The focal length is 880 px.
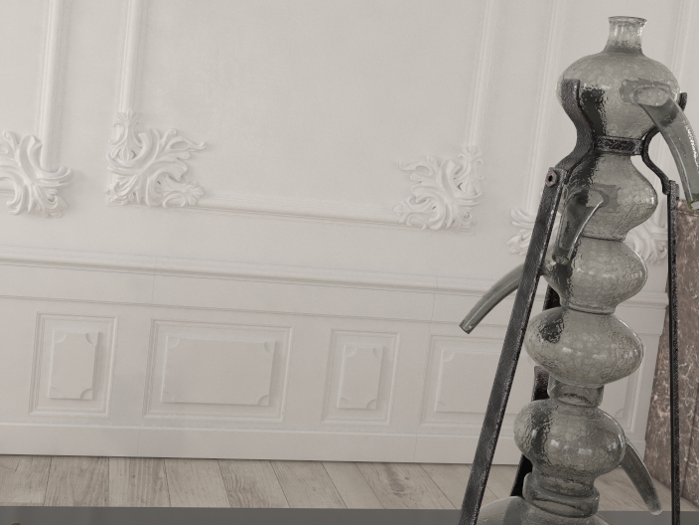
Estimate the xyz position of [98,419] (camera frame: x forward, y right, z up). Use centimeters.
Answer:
(346, -99, -61)

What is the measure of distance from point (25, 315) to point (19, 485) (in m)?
0.62

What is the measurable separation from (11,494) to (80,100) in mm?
1431

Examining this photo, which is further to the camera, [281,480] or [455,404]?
[455,404]

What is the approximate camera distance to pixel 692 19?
3.83 m

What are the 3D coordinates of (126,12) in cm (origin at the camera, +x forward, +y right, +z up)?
(320, -84, 94)

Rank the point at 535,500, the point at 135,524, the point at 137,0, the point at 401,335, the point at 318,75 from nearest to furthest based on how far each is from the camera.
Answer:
the point at 535,500
the point at 135,524
the point at 137,0
the point at 318,75
the point at 401,335

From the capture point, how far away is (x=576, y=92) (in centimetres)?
76

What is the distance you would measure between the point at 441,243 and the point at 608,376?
2936mm

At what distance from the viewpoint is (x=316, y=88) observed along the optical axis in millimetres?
3452

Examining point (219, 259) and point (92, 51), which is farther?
point (219, 259)

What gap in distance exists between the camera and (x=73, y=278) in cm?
332

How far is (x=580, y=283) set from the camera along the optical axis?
2.57 ft

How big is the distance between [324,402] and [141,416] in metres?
0.75

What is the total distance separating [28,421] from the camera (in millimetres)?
3389

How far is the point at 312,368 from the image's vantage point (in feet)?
12.0

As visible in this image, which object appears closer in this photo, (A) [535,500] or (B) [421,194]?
(A) [535,500]

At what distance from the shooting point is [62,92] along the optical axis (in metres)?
3.20

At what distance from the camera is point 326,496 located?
341 cm

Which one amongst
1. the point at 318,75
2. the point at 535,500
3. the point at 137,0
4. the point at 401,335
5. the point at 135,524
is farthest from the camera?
the point at 401,335

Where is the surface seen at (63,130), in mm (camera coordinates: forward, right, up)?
(3228, -1078, 494)

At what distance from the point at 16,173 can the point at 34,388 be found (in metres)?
0.83

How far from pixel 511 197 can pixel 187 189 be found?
1377mm
